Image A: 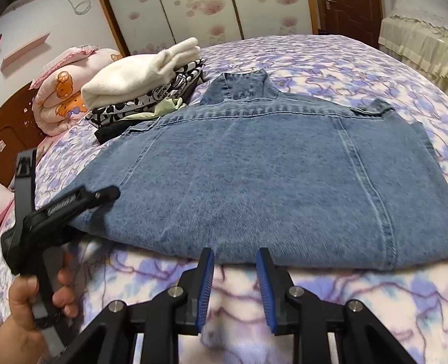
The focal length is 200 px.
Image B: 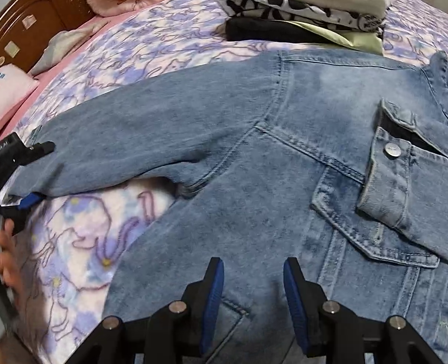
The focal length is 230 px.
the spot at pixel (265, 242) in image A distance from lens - 151 mm
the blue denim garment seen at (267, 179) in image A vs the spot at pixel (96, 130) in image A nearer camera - The blue denim garment seen at (267, 179) in image A
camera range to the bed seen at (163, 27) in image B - 440 mm
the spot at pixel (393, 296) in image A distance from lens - 96 mm
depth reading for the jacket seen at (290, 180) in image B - 167 mm
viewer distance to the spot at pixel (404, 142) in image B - 163 mm
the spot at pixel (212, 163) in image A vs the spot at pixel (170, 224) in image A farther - The spot at pixel (212, 163) in image A
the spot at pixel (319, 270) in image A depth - 134 mm
